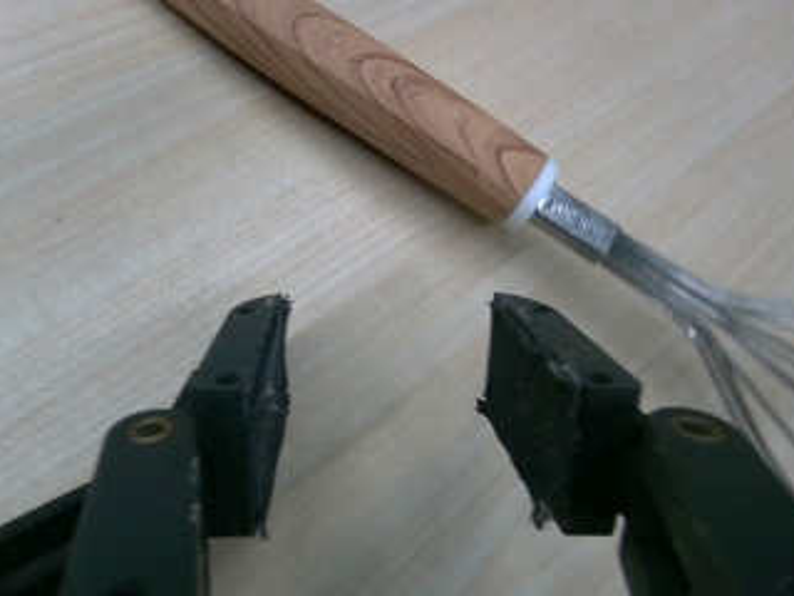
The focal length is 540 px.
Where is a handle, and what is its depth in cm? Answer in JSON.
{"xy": [358, 80], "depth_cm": 13.1}
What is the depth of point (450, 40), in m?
0.160
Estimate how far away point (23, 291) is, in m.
0.116
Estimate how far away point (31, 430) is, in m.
0.109
